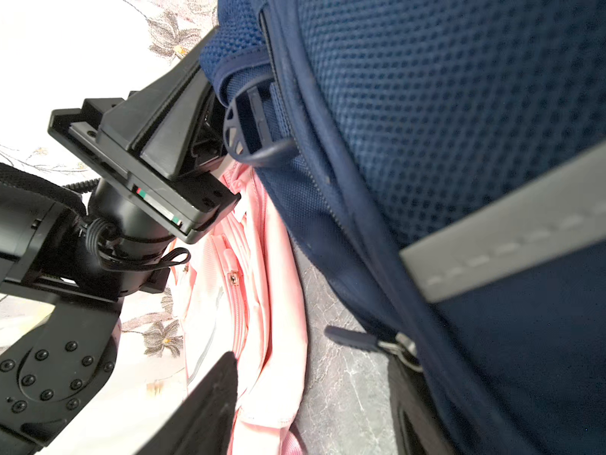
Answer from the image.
distance from camera to the spot at pixel column 116, row 190 (centimetres) ... 15.8
the spot at pixel column 44, row 358 distance to camera (centimetres) ... 15.7
the spot at pixel column 192, row 419 z distance from camera (centimetres) ... 6.9
